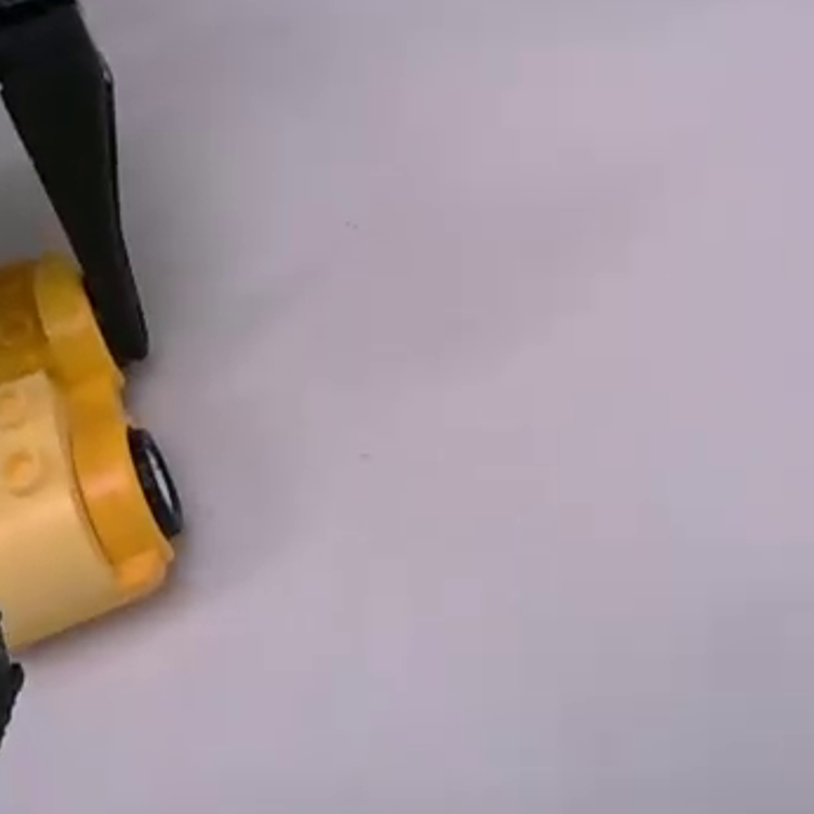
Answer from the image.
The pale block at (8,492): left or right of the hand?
left
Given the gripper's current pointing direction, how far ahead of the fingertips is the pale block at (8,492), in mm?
80
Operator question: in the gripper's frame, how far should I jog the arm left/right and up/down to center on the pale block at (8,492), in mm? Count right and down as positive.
-91, 47
